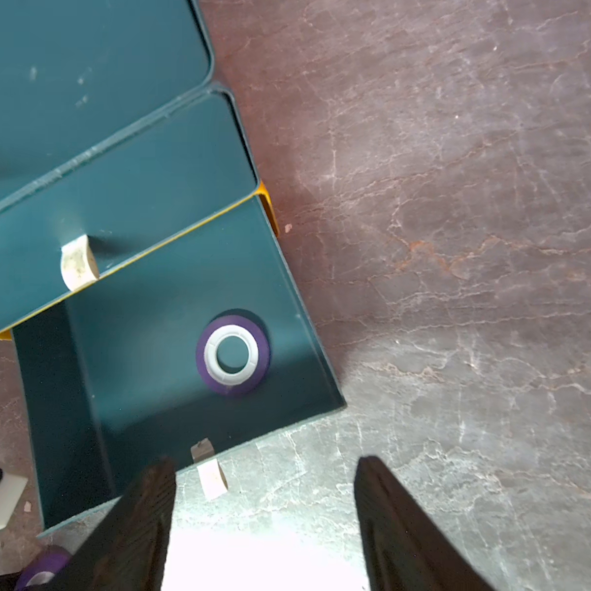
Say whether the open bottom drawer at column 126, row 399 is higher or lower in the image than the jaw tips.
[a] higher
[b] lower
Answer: [a] higher
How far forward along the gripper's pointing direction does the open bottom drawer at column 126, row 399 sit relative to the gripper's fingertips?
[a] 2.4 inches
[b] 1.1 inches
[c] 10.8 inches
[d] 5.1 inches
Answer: [d] 5.1 inches
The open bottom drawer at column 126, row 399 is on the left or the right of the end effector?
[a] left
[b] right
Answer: [a] left
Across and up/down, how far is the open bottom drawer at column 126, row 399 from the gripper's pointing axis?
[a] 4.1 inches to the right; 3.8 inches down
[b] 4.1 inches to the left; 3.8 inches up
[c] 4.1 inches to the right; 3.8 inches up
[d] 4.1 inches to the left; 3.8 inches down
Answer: [d] 4.1 inches to the left; 3.8 inches down
